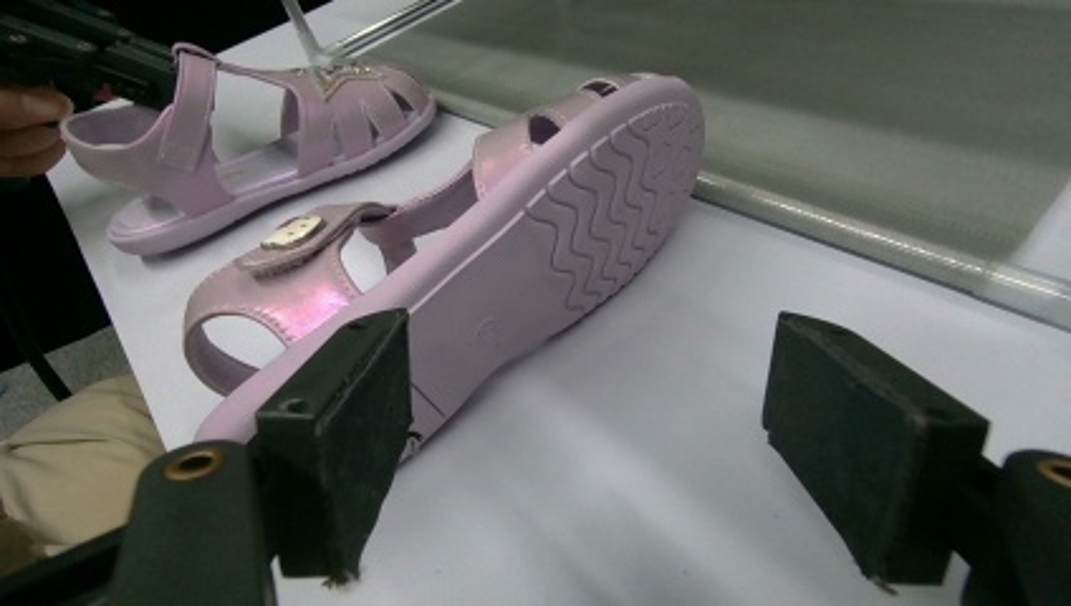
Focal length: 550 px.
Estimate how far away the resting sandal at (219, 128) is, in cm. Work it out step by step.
Physical size ≈ 13.4 cm
Edge pixels: (106, 178), (363, 66)
Size in pixels = √((363 − 106)² + (178 − 66)²) = 280 px
Distance from the camera = focal length × physical size ÷ size in pixels = 550 × 13.4 ÷ 280 = 26.3 cm
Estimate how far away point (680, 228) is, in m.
0.209
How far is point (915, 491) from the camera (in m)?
0.068
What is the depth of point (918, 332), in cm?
15.5
